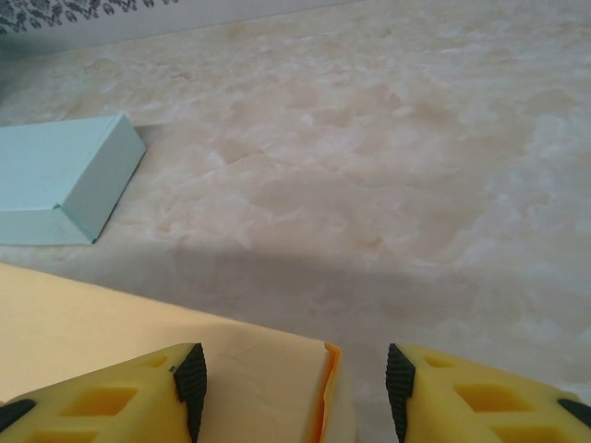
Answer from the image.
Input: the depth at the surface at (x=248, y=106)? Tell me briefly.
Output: It's about 344 mm away.
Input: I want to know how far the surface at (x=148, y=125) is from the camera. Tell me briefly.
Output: The camera is 361 mm from the surface at (x=148, y=125).
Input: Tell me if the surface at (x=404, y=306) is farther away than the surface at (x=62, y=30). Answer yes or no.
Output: no
